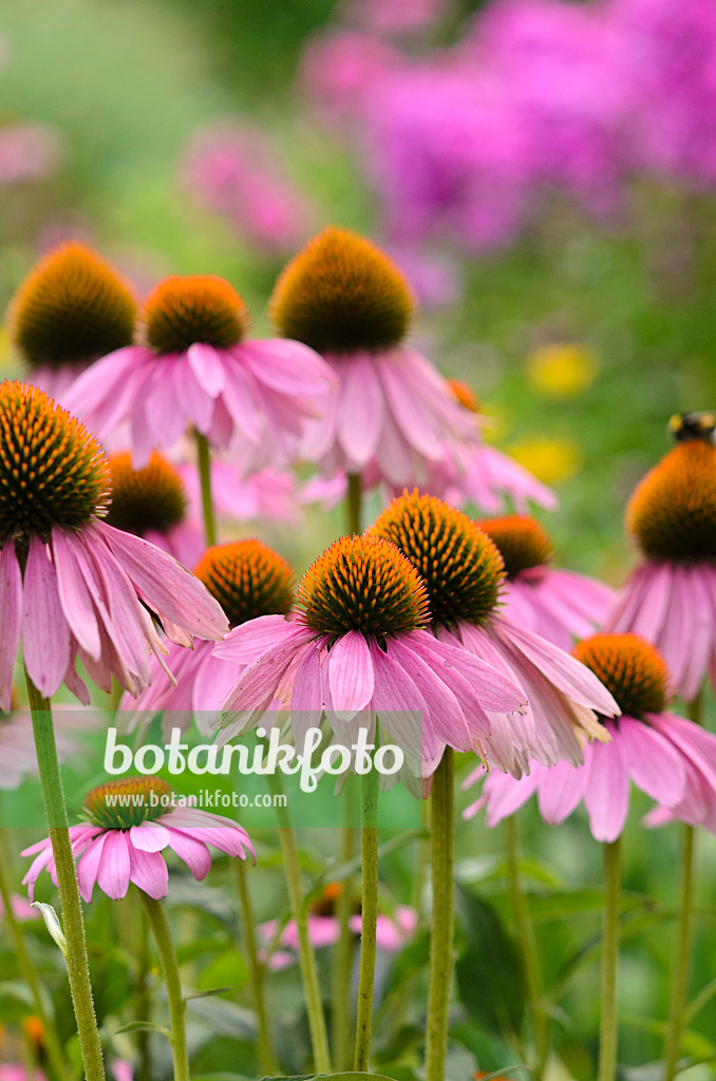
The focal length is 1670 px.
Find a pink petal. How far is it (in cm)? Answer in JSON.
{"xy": [42, 623], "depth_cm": 37.0}
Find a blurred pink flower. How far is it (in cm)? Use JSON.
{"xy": [137, 842], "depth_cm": 39.8}
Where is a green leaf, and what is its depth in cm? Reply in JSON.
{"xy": [489, 967], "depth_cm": 53.0}
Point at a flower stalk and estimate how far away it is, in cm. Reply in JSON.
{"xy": [366, 912], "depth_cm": 39.0}
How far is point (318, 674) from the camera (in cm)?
39.4
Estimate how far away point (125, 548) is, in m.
0.40
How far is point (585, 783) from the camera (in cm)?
46.4
